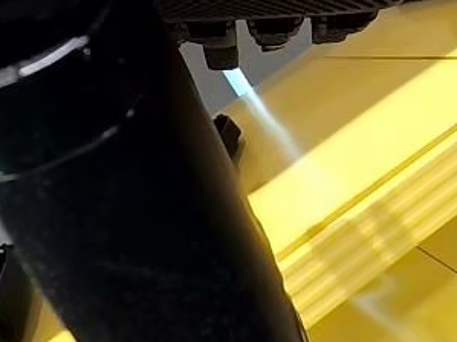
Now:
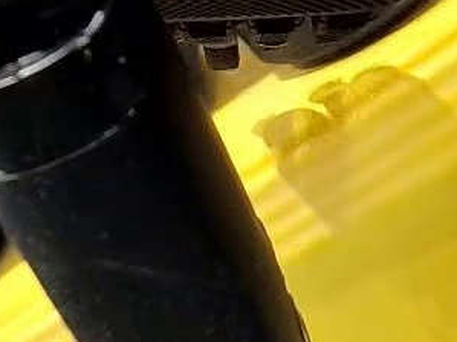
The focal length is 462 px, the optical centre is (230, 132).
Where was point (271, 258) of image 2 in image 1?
on the gripper
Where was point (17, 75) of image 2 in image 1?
on the gripper
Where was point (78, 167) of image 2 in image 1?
on the gripper
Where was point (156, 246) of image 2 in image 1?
on the gripper
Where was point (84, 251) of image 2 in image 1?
on the gripper
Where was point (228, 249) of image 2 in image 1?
on the gripper
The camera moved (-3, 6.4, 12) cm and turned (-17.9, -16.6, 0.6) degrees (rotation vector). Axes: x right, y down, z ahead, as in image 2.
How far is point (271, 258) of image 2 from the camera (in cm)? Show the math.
Same point in image 1: it moves with the camera, so can't triangulate
Depth ≈ 7.0 cm
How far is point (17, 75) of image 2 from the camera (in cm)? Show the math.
Same point in image 1: it moves with the camera, so can't triangulate
Depth ≈ 5.1 cm
